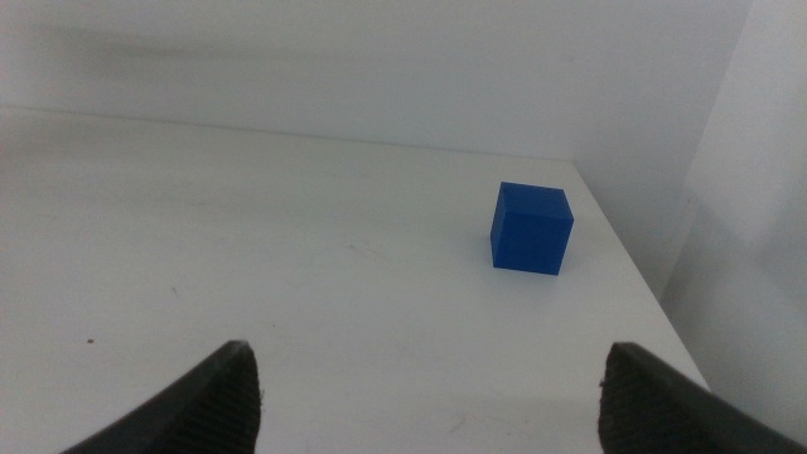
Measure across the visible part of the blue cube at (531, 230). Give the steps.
True size ≈ 7.0 cm
Endpoints: (526, 271), (537, 186)
Size in the image = √((537 − 526)² + (271 − 186)²) = 86 px
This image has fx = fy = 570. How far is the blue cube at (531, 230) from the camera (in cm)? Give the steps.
Distance = focal length × true size ÷ size in the image = 570 × 7.0 ÷ 86 = 46.4 cm
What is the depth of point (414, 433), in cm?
30.6
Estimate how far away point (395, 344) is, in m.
0.36
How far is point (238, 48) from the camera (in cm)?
60.8
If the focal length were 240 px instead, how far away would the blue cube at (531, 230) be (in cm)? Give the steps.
Distance = focal length × true size ÷ size in the image = 240 × 7.0 ÷ 86 = 19.5 cm
